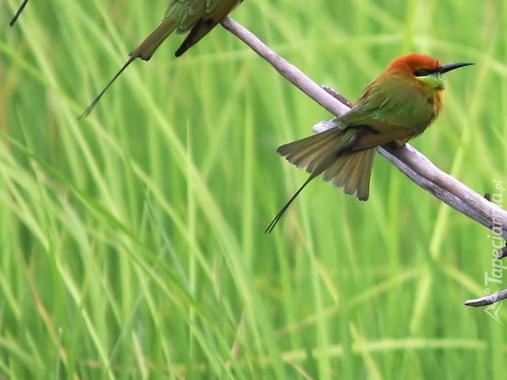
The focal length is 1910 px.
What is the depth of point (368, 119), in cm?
140.1
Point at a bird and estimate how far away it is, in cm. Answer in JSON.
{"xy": [372, 125], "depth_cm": 140.8}
